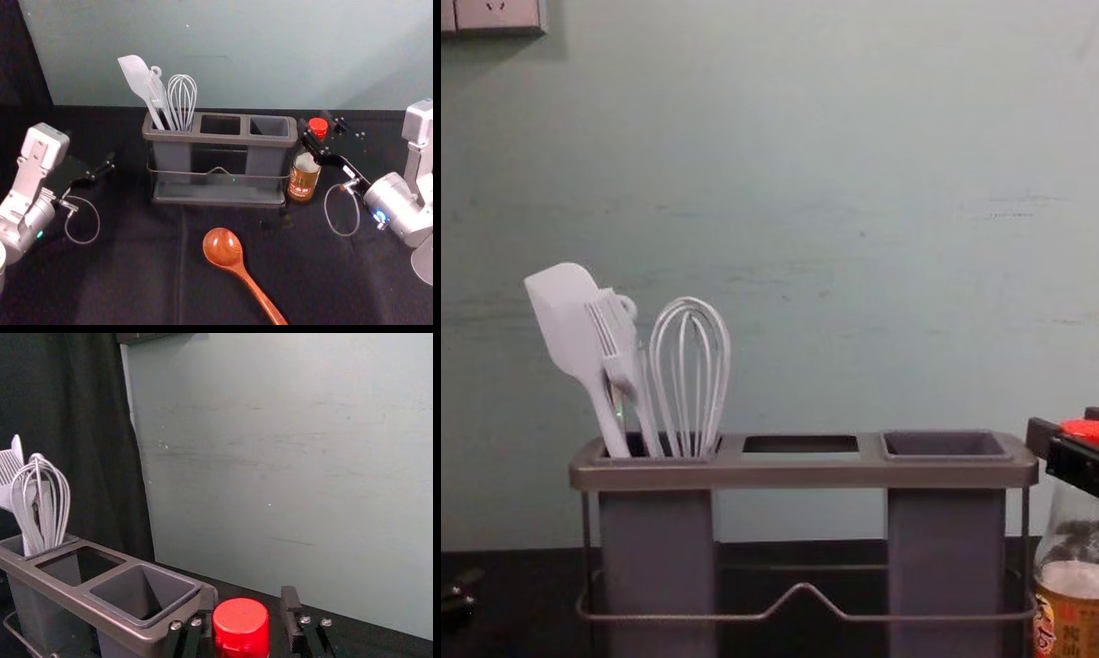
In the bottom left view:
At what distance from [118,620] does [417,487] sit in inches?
23.66

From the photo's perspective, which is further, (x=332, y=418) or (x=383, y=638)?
(x=332, y=418)

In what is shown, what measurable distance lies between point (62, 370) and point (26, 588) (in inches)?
27.69

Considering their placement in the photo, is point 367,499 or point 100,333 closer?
point 367,499

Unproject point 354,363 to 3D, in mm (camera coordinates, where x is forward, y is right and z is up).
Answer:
(566, 267, 256)

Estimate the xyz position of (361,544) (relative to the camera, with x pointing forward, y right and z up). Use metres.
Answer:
(0.656, 0.320, -0.108)

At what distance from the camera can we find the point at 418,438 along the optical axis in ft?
1.784

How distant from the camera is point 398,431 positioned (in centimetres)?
55.9

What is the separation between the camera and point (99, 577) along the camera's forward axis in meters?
0.219

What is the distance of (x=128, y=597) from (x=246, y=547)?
620mm

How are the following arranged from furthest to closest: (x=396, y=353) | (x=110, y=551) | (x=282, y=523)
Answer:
(x=282, y=523), (x=396, y=353), (x=110, y=551)

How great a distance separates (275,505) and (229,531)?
16.7 centimetres

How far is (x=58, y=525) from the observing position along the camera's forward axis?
10.81 inches

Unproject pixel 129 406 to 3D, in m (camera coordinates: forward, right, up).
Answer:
(0.900, -0.257, 0.267)

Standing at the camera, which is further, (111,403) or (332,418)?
(111,403)

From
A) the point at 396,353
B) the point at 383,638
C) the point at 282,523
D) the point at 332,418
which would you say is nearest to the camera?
the point at 383,638

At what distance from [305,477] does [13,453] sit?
0.560 metres

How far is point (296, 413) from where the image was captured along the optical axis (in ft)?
2.143

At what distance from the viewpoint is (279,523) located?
0.752m

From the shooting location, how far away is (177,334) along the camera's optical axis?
2.480 feet

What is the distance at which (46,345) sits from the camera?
754 mm

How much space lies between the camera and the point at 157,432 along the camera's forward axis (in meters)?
0.883

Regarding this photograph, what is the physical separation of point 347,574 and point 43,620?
2.047ft
